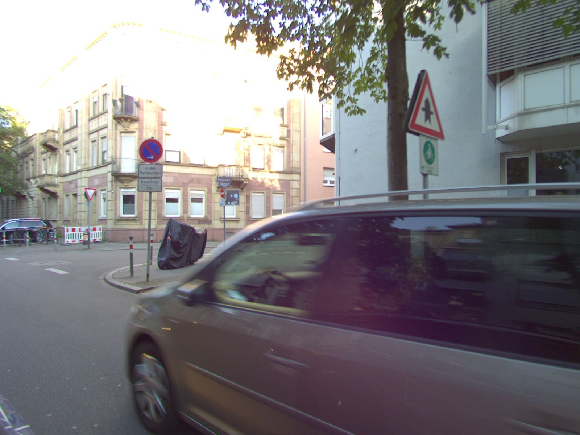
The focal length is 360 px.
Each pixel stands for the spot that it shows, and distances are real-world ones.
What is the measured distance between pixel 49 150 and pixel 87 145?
734 centimetres

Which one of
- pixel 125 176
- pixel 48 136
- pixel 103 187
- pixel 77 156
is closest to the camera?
pixel 125 176

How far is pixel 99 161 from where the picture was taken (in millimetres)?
24797

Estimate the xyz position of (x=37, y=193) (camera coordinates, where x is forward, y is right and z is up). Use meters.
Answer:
(33.75, -24.05, 2.26)

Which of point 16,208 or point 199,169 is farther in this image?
point 16,208

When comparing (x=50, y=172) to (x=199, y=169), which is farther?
(x=50, y=172)

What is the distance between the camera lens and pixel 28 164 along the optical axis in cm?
3611

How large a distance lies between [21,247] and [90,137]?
9.03 metres

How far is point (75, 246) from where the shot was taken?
2122cm

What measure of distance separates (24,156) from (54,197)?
36.3 feet

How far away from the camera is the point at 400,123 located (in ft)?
15.3

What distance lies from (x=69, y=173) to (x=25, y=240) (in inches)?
331

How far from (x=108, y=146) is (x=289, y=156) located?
12.7 metres

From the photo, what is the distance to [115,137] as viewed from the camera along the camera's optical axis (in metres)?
23.1

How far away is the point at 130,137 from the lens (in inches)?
911

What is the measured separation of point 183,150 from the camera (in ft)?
79.8

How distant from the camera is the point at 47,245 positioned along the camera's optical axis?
73.0 ft

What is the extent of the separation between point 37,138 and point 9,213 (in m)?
14.4

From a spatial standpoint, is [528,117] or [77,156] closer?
[528,117]

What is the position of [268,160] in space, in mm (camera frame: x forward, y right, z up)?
(27236, -1594, 4161)

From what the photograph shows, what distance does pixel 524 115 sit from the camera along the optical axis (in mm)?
7766

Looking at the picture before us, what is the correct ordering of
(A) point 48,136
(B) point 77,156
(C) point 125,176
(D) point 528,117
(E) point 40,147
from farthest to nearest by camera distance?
1. (E) point 40,147
2. (A) point 48,136
3. (B) point 77,156
4. (C) point 125,176
5. (D) point 528,117

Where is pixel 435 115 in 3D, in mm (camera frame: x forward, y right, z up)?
(4233, 1687, 1153)
